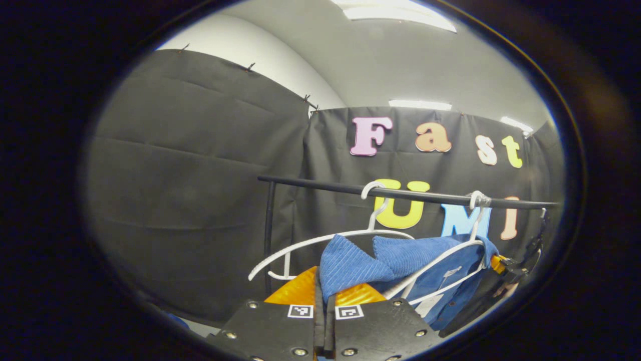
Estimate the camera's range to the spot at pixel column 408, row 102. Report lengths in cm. 226.3 centimetres
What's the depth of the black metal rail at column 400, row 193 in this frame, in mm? 245 millimetres
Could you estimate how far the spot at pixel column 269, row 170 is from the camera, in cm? 95.9 centimetres
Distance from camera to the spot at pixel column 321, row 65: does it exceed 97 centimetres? yes
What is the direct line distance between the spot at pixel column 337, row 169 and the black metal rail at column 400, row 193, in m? 0.830 metres
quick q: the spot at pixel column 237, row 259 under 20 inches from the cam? no
